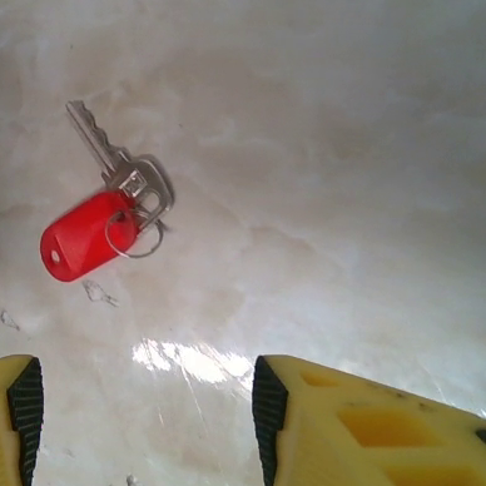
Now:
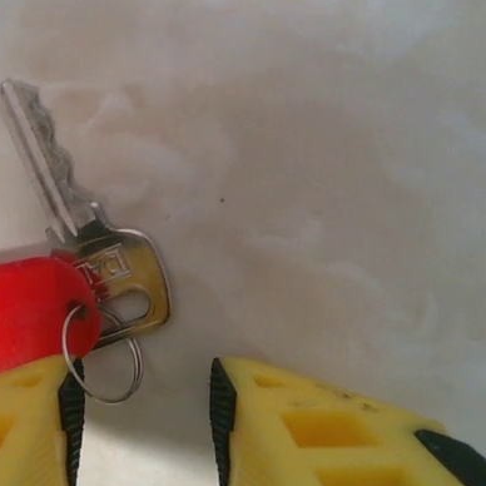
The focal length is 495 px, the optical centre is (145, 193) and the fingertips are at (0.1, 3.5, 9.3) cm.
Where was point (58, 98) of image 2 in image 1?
[92, 102]
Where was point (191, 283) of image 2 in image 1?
[180, 179]
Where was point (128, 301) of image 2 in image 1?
[149, 200]
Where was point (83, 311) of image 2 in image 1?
[126, 216]
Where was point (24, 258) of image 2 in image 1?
[95, 195]
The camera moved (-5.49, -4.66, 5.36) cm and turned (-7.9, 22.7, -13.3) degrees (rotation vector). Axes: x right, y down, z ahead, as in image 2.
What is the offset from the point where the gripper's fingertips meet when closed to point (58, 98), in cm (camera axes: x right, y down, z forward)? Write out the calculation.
Same point in image 1: (92, 102)
Lens distortion: small
Without the rotation = (92, 102) rotated by (7.9, -22.7, 13.3) degrees = (-96, -25)
Disparity in x = -96 - 58 = -154 px
Pixels from centre = -96 - 145 = -241 px
Depth = (focal length · move right - pixels from centre · move ahead) / disparity = (495 · (-5.49) - (-241) · 5.36) / (-154) = (-2717.55 - (-1291.76)) / (-154) = -1425.79 / (-154) = 9.3 cm
Right of the camera = (x - centre x) · depth / focal length = (58 - 145) · 9.3 / 495 = -1.6 cm
Down from the camera = (y - centre y) · depth / focal length = (98 - 193) · 9.3 / 495 = -1.8 cm
From the fingertips = (right, down, depth) - fingertips = (-1.6, -1.8, 9.3) - (0.1, 3.5, 9.3) = (-1.7, -5.3, 0.0) cm
Between the fingers? no
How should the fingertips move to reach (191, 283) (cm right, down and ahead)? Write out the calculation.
Same point in image 1: (180, 179)
Lens distortion: small
Without the rotation = (180, 179) rotated by (7.9, -22.7, 13.3) degrees = (-10, 92)
Disparity in x = -10 - 191 = -201 px
Pixels from centre = -10 - 145 = -155 px
Depth = (focal length · move right - pixels from centre · move ahead) / disparity = (495 · (-5.49) - (-155) · 5.36) / (-201) = (-2717.55 - (-830.8)) / (-201) = -1886.75 / (-201) = 9.4 cm
Right of the camera = (x - centre x) · depth / focal length = (191 - 145) · 9.4 / 495 = 0.9 cm
Down from the camera = (y - centre y) · depth / focal length = (283 - 193) · 9.4 / 495 = 1.7 cm
From the fingertips = (right, down, depth) - fingertips = (0.9, 1.7, 9.4) - (0.1, 3.5, 9.3) = (0.8, -1.8, 0.1) cm
Between the fingers? maybe
